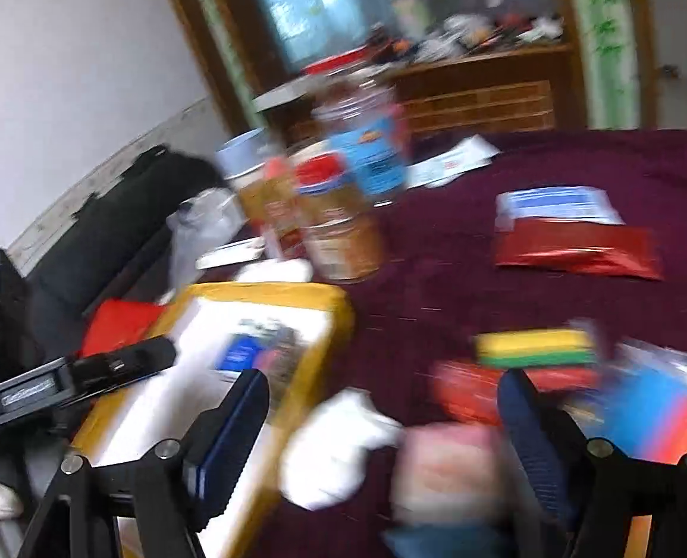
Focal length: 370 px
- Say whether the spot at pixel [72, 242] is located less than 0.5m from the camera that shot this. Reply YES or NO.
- NO
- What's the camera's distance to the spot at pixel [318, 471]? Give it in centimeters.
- 23.8cm
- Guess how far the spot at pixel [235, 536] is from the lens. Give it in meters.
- 0.194m
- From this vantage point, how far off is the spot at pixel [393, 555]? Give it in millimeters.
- 186mm
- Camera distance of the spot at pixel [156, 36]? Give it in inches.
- 51.2in
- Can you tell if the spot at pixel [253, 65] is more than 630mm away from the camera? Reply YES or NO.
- YES
